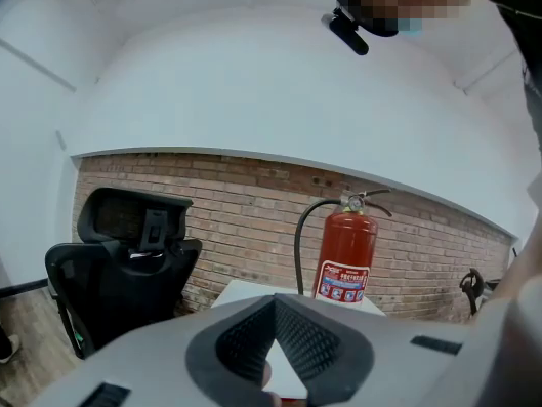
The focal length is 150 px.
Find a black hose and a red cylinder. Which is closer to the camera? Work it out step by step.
Black hose: at (325, 201), depth: about 36.6 cm
Red cylinder: at (349, 233), depth: about 30.2 cm
Comparison: 30.2 < 36.6
Answer: red cylinder
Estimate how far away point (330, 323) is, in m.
0.066
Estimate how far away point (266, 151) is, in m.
0.707
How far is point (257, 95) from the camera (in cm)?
70.7
